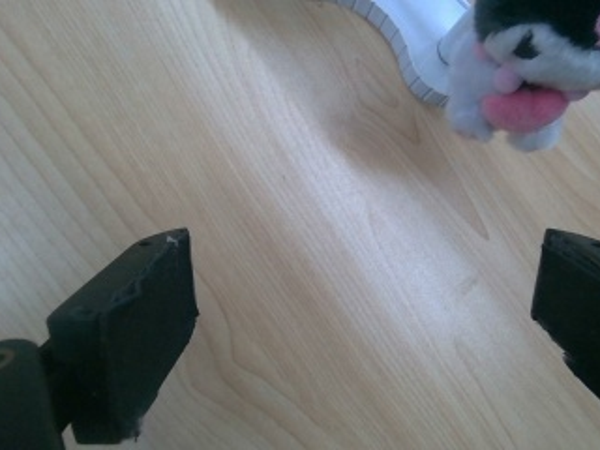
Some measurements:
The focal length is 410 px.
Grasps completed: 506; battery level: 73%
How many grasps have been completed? 506 grasps
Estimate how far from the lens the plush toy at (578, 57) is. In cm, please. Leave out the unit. 12.3
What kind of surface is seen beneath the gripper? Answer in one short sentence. It is a light brown surface with a wood grain.
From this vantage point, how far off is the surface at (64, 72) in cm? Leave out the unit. 22.6
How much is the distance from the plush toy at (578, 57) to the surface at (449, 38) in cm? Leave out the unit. 10.8
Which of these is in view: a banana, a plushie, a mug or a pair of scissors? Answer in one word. Plushie
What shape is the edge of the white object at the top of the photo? Curved and wavy
